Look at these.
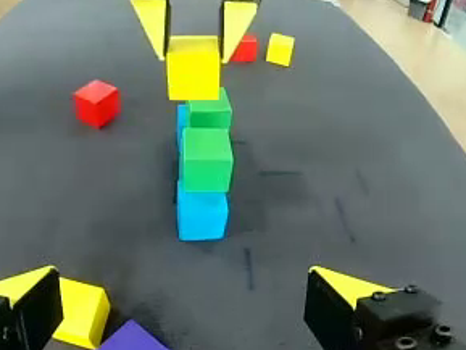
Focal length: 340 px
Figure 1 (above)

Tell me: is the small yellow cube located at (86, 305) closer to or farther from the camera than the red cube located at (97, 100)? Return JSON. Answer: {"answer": "closer"}
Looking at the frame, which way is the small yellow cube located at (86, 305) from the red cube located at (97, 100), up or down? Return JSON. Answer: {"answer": "down"}
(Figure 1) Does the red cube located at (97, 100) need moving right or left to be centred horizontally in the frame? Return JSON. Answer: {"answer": "right"}
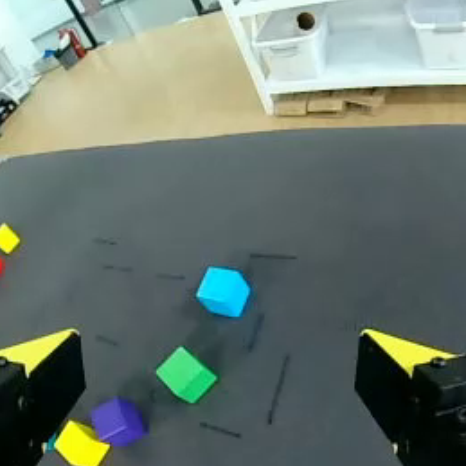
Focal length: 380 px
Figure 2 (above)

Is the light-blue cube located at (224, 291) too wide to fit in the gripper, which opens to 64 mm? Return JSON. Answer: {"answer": false}
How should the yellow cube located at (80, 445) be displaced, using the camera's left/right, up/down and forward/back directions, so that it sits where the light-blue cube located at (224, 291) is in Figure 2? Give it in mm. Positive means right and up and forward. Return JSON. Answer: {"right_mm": 116, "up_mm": 123, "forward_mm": 59}
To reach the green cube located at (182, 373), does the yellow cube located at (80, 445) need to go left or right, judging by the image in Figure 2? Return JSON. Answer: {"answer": "right"}
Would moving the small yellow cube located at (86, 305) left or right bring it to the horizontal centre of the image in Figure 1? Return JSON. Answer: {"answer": "right"}
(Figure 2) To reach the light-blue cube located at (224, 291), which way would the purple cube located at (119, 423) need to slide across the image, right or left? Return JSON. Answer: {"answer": "right"}
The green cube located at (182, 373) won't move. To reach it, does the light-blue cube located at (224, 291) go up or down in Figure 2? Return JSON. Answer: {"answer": "down"}
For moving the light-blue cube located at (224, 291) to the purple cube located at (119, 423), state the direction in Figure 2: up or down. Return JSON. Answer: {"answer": "down"}
